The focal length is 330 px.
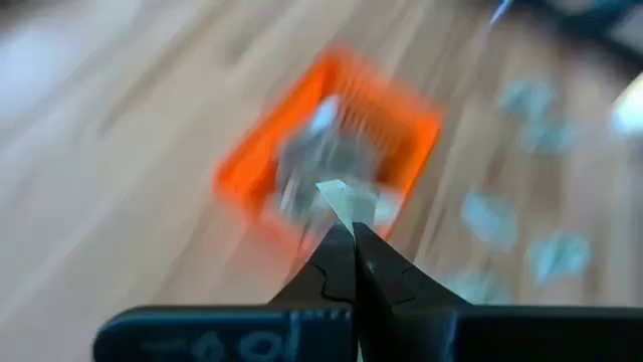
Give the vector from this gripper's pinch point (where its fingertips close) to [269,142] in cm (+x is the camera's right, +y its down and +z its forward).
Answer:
(-5.0, -5.0, 12.8)

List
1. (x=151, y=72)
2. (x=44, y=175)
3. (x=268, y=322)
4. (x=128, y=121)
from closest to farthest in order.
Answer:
(x=268, y=322) → (x=44, y=175) → (x=128, y=121) → (x=151, y=72)

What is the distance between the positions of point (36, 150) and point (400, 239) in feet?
0.935

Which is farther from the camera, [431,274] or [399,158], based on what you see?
[399,158]

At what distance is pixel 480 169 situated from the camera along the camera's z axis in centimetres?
32.7

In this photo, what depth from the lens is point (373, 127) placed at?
0.296 m

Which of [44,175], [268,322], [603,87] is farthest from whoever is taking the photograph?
[603,87]

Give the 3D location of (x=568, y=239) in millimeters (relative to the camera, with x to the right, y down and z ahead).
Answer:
(239, 54, 316)

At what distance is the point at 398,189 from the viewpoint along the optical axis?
0.253 m

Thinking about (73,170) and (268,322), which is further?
(73,170)

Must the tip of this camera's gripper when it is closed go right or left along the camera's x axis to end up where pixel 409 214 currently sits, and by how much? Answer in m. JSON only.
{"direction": "right", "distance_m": 0.065}

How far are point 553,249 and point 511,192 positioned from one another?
6.4 cm

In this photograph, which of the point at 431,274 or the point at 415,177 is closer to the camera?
the point at 415,177

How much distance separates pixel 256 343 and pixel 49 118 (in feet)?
0.981

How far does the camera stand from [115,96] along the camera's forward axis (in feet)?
0.871

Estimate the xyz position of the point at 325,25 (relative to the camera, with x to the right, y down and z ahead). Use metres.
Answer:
(0.001, -0.177, 0.362)

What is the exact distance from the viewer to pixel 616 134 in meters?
0.404

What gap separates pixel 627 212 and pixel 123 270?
19.05 inches

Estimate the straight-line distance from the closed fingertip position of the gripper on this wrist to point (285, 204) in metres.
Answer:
0.120

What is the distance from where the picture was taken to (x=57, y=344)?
0.192 metres

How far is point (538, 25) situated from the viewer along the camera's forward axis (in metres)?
0.469

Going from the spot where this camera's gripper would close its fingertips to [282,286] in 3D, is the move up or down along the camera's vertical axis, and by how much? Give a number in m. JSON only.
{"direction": "down", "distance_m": 0.055}

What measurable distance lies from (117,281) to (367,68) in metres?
0.296

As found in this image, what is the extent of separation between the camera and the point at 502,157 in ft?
1.121

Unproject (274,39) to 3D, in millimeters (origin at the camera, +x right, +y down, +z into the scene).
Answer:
(-51, -149, 335)

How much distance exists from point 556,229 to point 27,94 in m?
0.476

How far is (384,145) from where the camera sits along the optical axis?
0.985 feet
